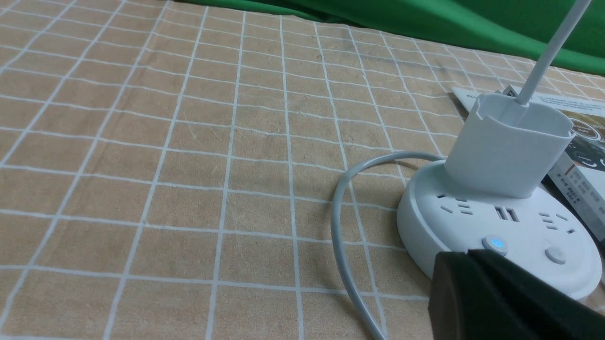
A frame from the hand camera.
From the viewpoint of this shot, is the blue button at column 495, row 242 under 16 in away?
yes
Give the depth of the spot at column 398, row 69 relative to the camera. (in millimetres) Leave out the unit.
543
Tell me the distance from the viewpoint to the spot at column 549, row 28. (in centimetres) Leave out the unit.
65.2
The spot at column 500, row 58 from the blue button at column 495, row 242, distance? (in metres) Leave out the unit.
0.467
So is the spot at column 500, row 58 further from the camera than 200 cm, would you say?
no
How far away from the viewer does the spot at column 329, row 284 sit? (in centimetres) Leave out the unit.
26.6
